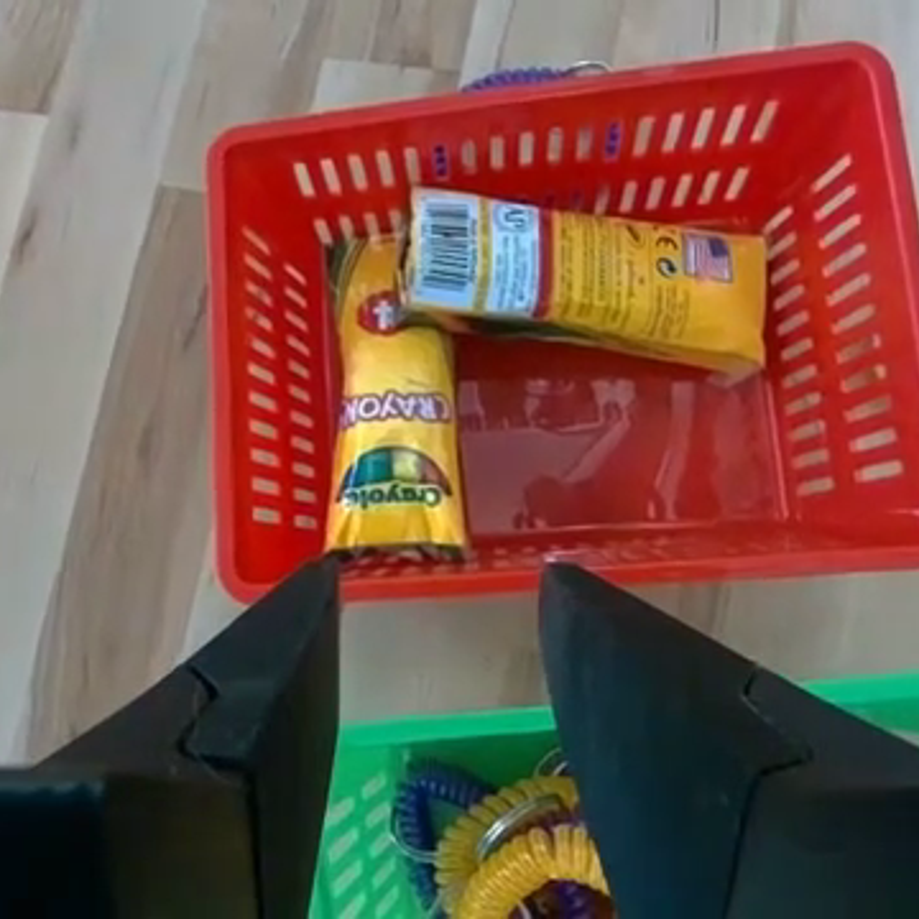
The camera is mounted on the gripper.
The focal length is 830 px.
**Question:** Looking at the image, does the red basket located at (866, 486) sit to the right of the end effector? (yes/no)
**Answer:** yes

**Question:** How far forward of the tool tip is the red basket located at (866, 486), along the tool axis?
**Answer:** 7.4 centimetres or so.

